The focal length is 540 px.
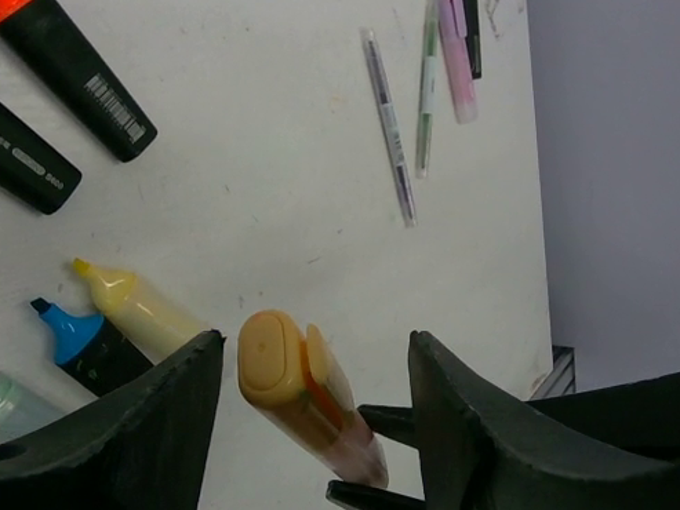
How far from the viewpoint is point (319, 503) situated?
0.372 meters

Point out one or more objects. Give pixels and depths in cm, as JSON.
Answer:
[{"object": "blue-tipped highlighter", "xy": [82, 339], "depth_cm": 23.2}, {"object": "pastel orange highlighter", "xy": [344, 436], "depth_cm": 15.0}, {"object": "stubby orange cap", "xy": [272, 359], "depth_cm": 11.8}, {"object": "white table", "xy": [275, 80], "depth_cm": 32.5}, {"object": "pastel yellow highlighter", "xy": [137, 308], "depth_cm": 25.2}, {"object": "pastel pink highlighter", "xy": [454, 39], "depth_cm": 45.7}]

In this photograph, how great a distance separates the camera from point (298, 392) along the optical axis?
119mm

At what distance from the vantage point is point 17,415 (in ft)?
0.708

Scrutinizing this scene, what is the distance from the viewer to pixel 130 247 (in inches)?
10.30

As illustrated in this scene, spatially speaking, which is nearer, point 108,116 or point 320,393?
point 320,393

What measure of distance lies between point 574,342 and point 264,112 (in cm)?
59.4

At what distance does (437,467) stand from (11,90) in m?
0.220

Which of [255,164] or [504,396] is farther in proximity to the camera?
[255,164]

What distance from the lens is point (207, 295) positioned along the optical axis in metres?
0.296

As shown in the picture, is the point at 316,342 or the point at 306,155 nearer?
the point at 316,342

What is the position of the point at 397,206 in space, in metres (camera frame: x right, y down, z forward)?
(0.046, -0.039, 0.426)

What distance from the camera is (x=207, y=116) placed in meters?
0.290

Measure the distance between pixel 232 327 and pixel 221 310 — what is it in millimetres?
13

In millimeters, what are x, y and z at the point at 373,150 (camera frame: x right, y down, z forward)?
(25, -77, 398)

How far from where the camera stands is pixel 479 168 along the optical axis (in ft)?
1.725

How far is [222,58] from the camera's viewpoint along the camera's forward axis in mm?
296

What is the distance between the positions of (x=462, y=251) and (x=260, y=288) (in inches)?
9.70
